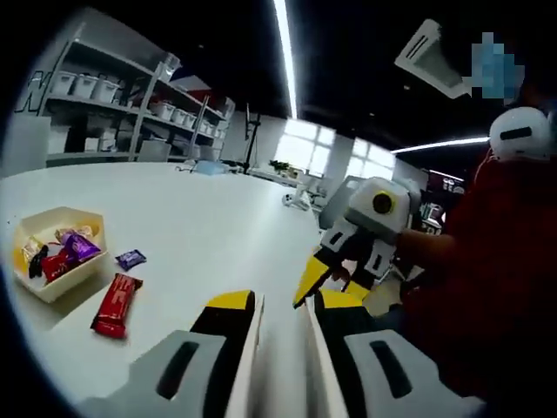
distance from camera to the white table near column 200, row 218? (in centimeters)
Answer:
40.5 centimeters
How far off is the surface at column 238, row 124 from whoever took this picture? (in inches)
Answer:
194.9 inches
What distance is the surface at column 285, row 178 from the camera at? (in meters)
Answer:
3.241 meters
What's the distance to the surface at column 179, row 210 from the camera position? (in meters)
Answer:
0.410 meters
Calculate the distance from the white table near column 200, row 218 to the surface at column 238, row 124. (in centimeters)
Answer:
534.6 centimeters
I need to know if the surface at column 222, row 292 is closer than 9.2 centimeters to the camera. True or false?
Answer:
false
